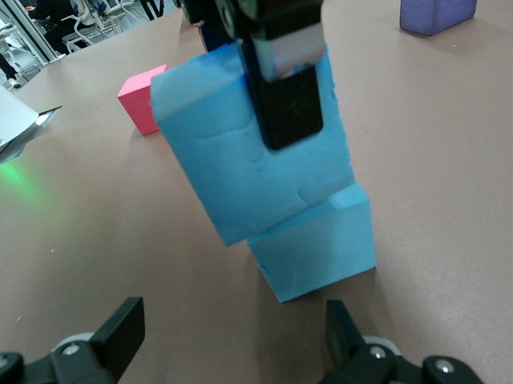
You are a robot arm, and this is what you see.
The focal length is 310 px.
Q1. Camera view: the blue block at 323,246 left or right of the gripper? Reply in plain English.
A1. Right, I think.

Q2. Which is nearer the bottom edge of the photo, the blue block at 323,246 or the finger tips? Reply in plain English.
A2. The finger tips are nearer the bottom of the photo than the blue block at 323,246.

